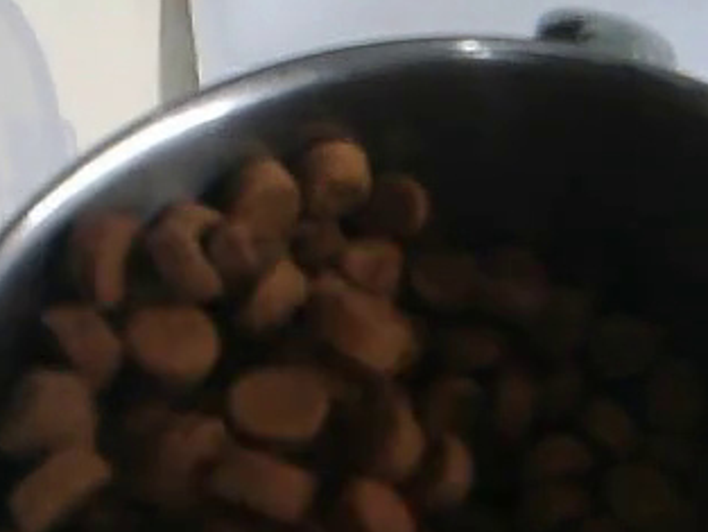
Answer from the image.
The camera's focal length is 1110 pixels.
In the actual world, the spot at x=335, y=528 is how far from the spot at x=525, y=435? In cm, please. It comes to 2.4 centimeters.
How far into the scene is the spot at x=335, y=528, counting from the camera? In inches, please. Roughly 3.5 inches.
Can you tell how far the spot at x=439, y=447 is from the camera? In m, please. About 0.098 meters from the camera.
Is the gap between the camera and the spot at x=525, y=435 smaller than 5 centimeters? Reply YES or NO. NO
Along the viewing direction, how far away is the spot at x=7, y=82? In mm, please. Roughly 380 millimeters from the viewpoint.
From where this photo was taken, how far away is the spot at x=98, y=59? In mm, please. Roughly 422 millimeters.
